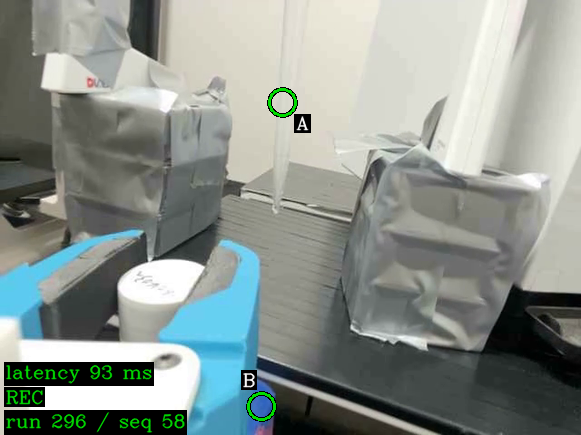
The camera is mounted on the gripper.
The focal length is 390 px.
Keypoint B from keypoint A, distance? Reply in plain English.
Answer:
Estimated: 17.3 centimeters.
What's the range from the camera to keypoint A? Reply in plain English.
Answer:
That's 24.5 centimeters.
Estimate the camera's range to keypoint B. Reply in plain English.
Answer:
About 20.1 centimeters.
